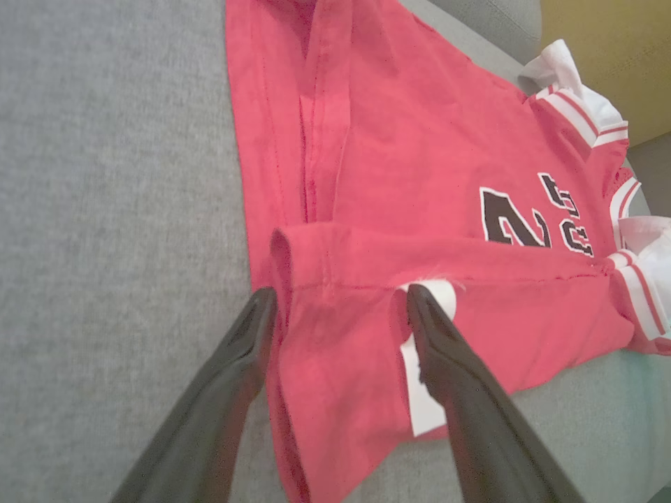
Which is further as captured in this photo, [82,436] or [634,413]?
[634,413]

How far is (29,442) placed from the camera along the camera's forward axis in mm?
86

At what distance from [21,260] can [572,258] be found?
29.5cm

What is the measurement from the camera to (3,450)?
8.3cm

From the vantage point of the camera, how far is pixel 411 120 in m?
0.196

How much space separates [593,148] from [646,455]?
29.4cm

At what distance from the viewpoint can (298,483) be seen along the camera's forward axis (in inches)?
4.47

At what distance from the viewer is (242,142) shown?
14.0cm

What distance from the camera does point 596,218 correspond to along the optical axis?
1.000ft

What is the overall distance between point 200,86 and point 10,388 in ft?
0.393

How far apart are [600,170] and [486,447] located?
1.237 ft

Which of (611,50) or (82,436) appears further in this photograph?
(611,50)

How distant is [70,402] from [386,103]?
0.185 meters

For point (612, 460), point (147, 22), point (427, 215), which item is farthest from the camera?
point (612, 460)

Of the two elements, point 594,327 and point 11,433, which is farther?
point 594,327

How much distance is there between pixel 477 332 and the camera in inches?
6.73

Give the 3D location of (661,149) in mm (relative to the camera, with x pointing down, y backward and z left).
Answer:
(-216, -693, -688)

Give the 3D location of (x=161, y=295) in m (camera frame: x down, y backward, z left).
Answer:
(0.014, -0.111, 0.057)

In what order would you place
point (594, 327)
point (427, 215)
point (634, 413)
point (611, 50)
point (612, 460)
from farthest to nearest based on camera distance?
point (611, 50) > point (634, 413) > point (612, 460) > point (594, 327) > point (427, 215)

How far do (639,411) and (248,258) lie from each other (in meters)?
0.382

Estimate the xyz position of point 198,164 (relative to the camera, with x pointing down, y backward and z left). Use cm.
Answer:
(-3.2, -12.9, 5.1)

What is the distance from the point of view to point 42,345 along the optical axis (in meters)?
0.092

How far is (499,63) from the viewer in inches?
12.41
